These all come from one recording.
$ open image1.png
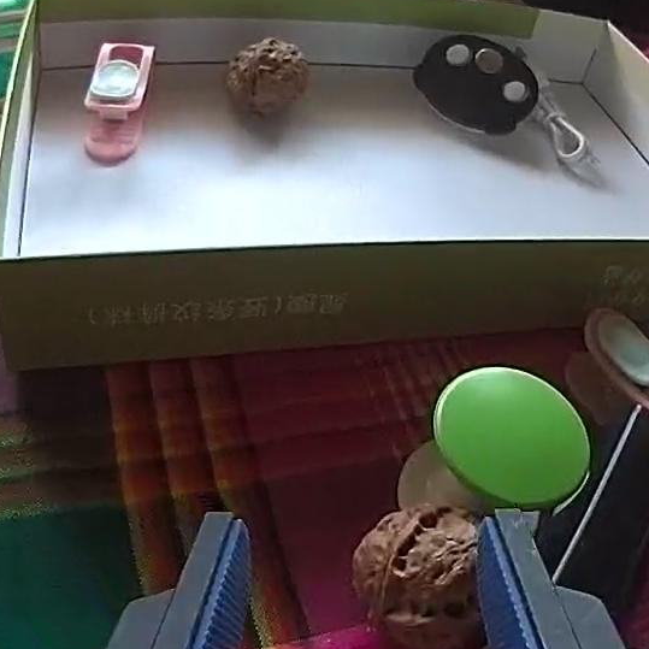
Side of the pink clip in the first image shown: left.
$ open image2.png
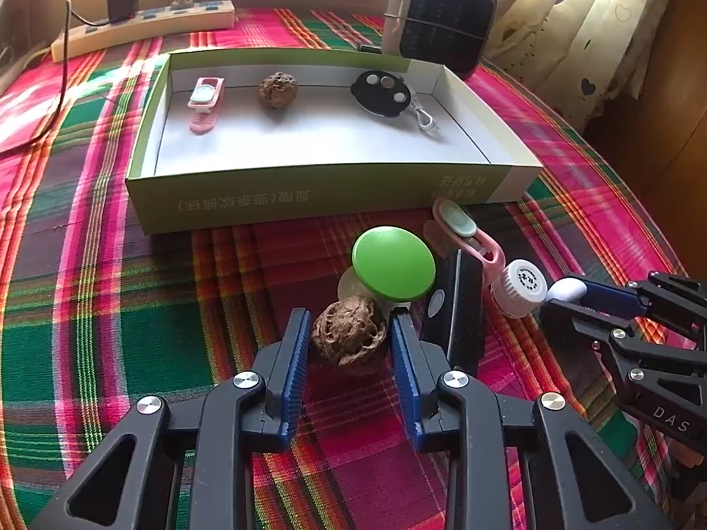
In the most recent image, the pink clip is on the left.
